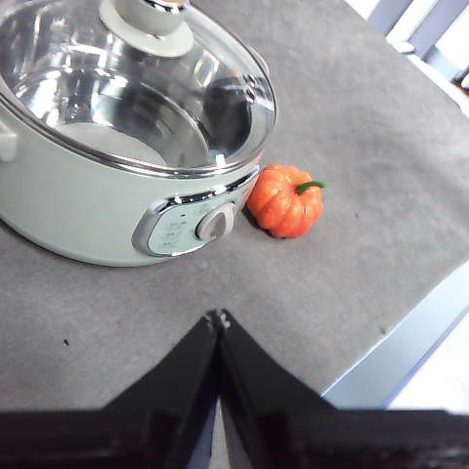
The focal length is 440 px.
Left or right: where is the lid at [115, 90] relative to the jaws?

Measured against the claw, the lid at [115, 90] lies left.

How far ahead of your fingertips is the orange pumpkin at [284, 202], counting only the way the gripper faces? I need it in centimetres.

For the fingertips to be even with the orange pumpkin at [284, 202], the arm must advance 32.7 centimetres.

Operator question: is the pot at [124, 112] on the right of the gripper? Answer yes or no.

No.

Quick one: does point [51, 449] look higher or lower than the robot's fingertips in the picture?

Point [51, 449] is lower in the picture.

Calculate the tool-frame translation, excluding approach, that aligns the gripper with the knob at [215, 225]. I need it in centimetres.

The in-plane displacement from the gripper axis to the knob at [215, 225] amounts to 0.1 centimetres left and 4.2 centimetres down.

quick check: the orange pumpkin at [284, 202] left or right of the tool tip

Relative to the gripper, the orange pumpkin at [284, 202] is on the right.

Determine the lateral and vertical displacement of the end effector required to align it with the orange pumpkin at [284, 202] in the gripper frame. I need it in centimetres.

The alignment correction needed for the orange pumpkin at [284, 202] in gripper coordinates is 7.0 centimetres right and 5.8 centimetres down.

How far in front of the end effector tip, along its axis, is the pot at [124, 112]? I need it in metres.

Along the gripper's pointing direction, the pot at [124, 112] lies ahead of the fingertips by 0.363 metres.

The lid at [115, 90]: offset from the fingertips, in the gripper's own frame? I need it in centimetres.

The hand-frame displacement from the fingertips to the lid at [115, 90] is 10.1 centimetres left, 5.2 centimetres up and 35.0 centimetres forward.

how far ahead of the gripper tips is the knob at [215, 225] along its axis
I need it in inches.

Along the tool axis, the knob at [215, 225] sits beyond the tool tip by 8.3 inches.

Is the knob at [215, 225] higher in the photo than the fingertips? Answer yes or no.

Yes.

